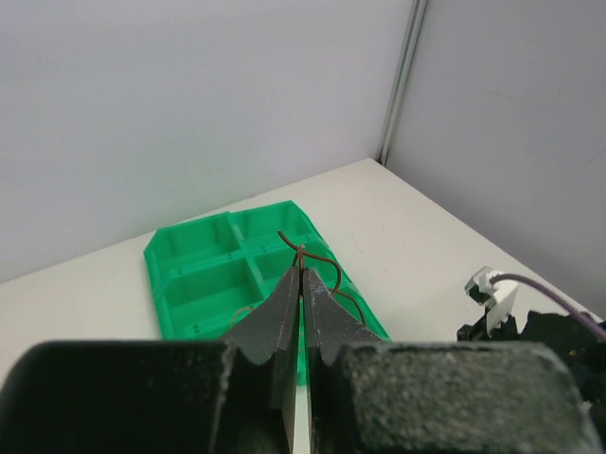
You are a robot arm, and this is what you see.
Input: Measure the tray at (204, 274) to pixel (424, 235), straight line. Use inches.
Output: around 20.2 in
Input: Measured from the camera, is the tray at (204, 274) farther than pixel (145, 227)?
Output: no
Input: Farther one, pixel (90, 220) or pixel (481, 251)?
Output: pixel (481, 251)
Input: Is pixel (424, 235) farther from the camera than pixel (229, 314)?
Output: yes
